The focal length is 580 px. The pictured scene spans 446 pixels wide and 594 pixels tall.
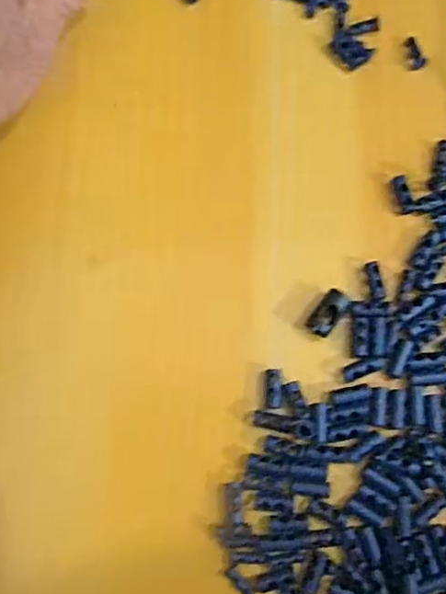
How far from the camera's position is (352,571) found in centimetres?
24.0

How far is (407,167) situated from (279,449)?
6.10 inches

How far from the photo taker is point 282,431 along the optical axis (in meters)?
0.259

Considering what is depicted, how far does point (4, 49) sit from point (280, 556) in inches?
9.80

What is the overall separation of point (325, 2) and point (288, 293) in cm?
15.4

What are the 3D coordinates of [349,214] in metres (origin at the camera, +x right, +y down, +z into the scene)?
(0.064, -0.040, 0.294)

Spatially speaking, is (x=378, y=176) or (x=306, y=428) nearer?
(x=306, y=428)

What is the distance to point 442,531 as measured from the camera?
24.5 centimetres

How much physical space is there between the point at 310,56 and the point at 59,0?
12.2 cm

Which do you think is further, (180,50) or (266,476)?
(180,50)

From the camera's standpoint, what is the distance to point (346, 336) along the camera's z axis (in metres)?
0.274

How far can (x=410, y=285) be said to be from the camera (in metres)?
0.277

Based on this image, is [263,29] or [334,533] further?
[263,29]

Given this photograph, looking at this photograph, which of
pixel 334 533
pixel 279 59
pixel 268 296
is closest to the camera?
pixel 334 533

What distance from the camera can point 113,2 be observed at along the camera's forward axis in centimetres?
32.2

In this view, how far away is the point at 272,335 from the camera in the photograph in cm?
27.4

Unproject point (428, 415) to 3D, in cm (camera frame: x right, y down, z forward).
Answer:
(9.5, 5.5, 25.8)

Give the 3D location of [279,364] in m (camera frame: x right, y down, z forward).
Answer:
(0.027, 0.032, 0.269)

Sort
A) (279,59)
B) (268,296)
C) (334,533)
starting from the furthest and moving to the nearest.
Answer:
(279,59) > (268,296) > (334,533)

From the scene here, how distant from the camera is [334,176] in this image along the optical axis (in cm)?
30.0

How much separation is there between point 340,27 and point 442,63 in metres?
0.055

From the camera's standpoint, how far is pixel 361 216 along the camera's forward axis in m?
0.293

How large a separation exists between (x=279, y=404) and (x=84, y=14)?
0.726ft
